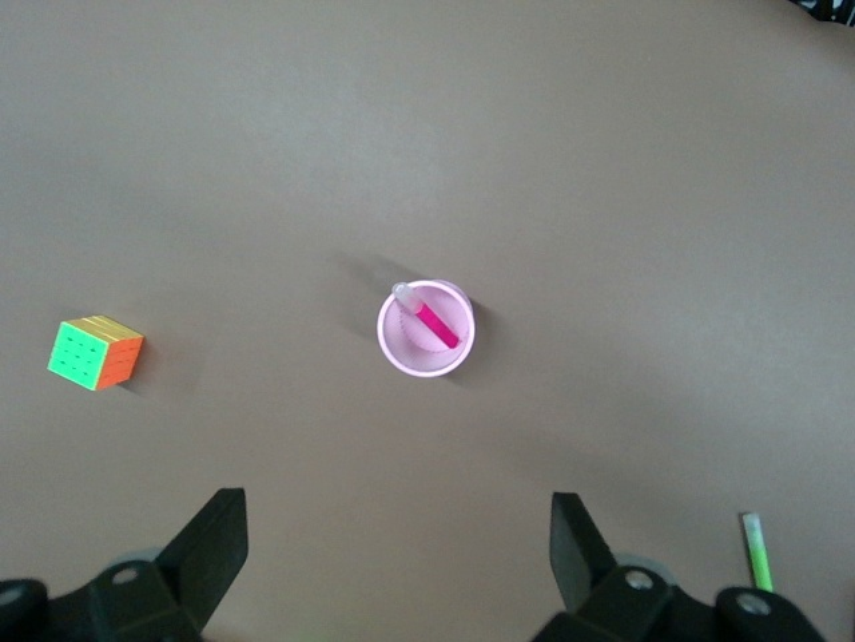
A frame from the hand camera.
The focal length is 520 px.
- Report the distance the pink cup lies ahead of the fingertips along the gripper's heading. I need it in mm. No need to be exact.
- Along the gripper's pointing direction, the pink cup lies ahead of the fingertips by 347 millimetres.
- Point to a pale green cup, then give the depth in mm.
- The camera can't see the pale green cup from here.
